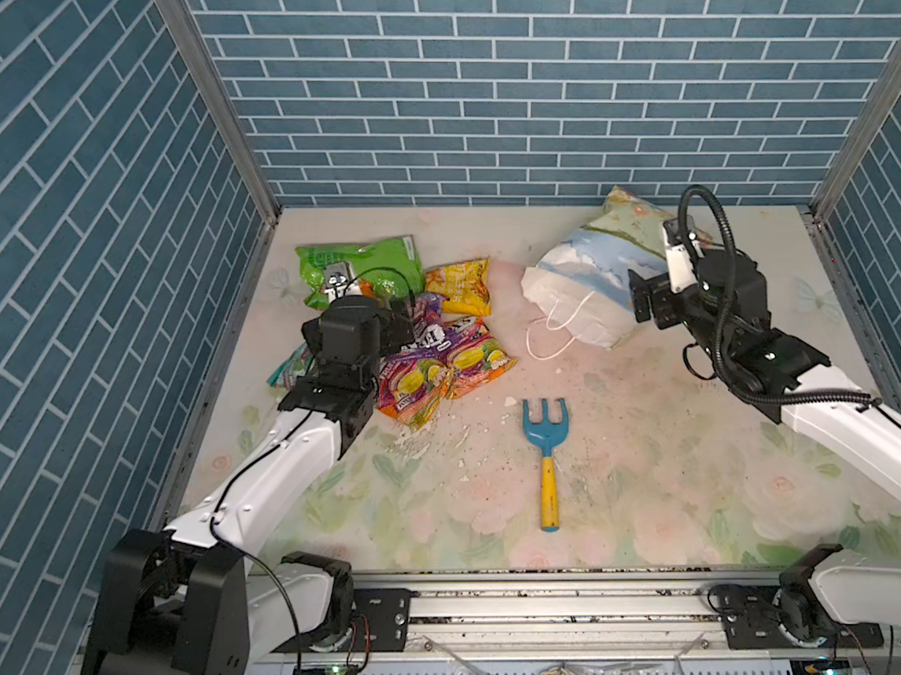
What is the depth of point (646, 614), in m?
0.77
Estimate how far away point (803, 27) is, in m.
0.98
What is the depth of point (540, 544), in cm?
81.5
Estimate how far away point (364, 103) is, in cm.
108.9
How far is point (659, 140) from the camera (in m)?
1.15
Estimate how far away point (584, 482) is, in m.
0.87
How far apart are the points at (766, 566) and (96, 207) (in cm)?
104.8
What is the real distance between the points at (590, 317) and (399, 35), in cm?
59.6
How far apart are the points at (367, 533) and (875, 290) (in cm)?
99.6
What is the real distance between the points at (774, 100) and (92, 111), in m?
1.09
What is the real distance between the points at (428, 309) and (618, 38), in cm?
56.3
